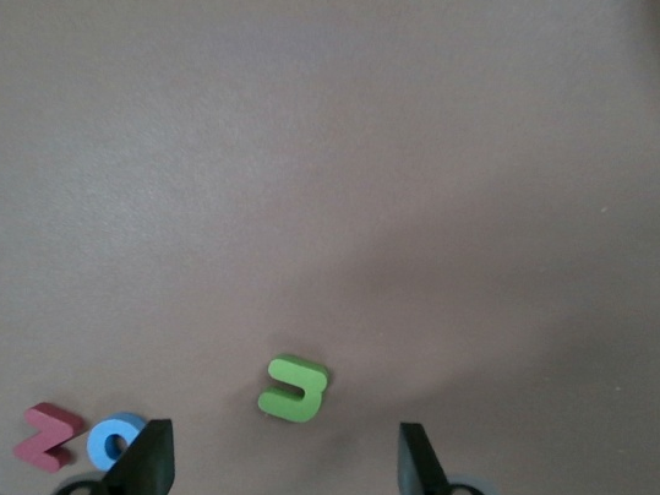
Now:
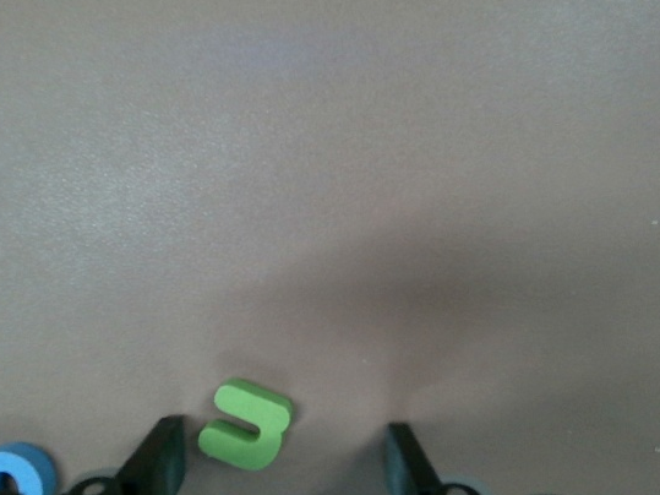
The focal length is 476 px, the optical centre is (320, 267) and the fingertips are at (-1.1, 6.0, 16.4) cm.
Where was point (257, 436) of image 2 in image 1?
[303, 396]
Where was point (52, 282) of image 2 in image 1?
[137, 290]
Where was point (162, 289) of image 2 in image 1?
[221, 290]
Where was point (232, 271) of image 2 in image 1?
[273, 272]
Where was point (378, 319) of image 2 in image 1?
[390, 301]
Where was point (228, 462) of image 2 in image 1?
[282, 417]
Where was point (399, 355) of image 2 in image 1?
[409, 328]
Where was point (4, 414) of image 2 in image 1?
[110, 392]
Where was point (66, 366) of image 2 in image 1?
[153, 353]
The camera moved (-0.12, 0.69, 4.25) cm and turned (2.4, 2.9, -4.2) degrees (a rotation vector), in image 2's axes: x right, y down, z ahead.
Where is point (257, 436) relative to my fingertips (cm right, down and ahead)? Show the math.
In image 1: (303, 396)
Lens distortion: small, but the parallax is too slight for a reliable depth
Depth ≈ 14.6 cm
Right of the camera = (x - centre x) × depth / focal length = (257 - 320) × 14.6 / 476 = -1.9 cm
Down from the camera = (y - centre y) × depth / focal length = (436 - 267) × 14.6 / 476 = 5.2 cm
From the fingertips = (right, down, depth) - fingertips = (-1.9, 5.2, 14.6) - (-1.1, 6.0, 16.4) = (-0.8, -0.8, -1.8) cm
Between the fingers? yes
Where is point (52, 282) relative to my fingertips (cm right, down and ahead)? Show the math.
In image 1: (137, 290)
Lens distortion: small
Without the rotation = (137, 290) rotated by (-2.4, -2.9, 4.2) degrees = (106, 296)
Shift in x = 106 - 52 = 54 px
Pixels from centre = 106 - 320 = -214 px
Depth = (focal length × move right - pixels from centre × move ahead) / shift = (476 × (-0.12) - (-214) × 4.25) / 54 = (-57.12 - (-909.5)) / 54 = 852.38 / 54 = 15.8 cm
Right of the camera = (x - centre x) × depth / focal length = (52 - 320) × 15.8 / 476 = -8.9 cm
Down from the camera = (y - centre y) × depth / focal length = (282 - 267) × 15.8 / 476 = 0.5 cm
From the fingertips = (right, down, depth) - fingertips = (-8.9, 0.5, 15.8) - (-1.1, 6.0, 16.4) = (-7.8, -5.5, -0.6) cm
Between the fingers? no
